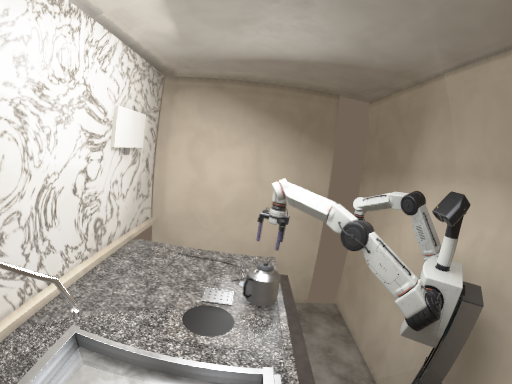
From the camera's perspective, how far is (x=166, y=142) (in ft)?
8.659

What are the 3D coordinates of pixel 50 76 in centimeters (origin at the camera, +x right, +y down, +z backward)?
(-99.7, -56.1, -86.5)

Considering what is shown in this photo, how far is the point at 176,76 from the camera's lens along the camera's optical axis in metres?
2.528

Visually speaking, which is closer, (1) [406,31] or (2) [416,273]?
(1) [406,31]

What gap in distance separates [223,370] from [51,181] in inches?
47.20

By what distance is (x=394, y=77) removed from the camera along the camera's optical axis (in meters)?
1.689

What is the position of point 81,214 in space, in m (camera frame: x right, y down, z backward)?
(-1.088, 0.140, -1.331)

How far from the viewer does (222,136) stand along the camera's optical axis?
2.634 meters

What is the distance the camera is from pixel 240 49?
1.694 metres

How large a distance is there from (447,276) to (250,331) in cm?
89.6

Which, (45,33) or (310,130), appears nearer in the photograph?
(45,33)

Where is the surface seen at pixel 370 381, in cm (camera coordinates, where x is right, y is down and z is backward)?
(98.4, 162.9, -161.4)

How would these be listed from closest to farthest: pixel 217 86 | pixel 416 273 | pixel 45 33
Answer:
pixel 45 33 → pixel 416 273 → pixel 217 86

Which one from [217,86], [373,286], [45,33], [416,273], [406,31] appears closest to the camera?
[45,33]

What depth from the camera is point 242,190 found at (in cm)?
272.0

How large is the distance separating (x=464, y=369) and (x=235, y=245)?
2.448 m

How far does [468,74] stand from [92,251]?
271.6 cm

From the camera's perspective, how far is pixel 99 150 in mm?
1466

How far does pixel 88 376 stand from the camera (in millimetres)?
605

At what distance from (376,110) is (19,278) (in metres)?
3.207

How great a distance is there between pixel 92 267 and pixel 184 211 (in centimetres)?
142.4

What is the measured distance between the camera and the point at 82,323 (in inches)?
34.69

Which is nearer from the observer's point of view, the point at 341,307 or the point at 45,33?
the point at 45,33
